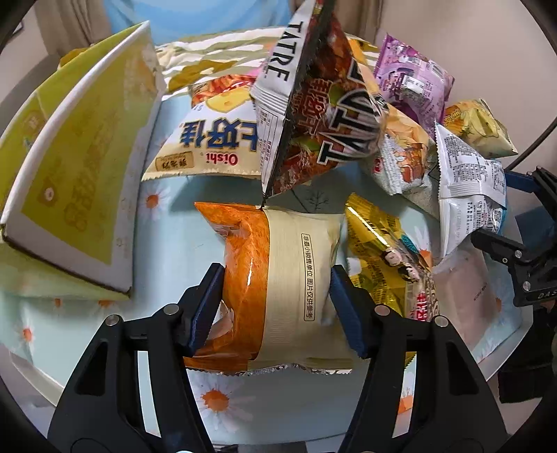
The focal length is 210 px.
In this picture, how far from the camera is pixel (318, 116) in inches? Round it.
4
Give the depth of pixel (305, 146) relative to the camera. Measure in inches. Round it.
4
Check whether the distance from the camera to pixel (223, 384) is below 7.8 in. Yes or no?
yes
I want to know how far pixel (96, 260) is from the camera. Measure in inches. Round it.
4
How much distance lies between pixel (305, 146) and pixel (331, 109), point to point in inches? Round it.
1
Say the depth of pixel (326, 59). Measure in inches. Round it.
3
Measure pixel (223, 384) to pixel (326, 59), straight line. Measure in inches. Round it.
8
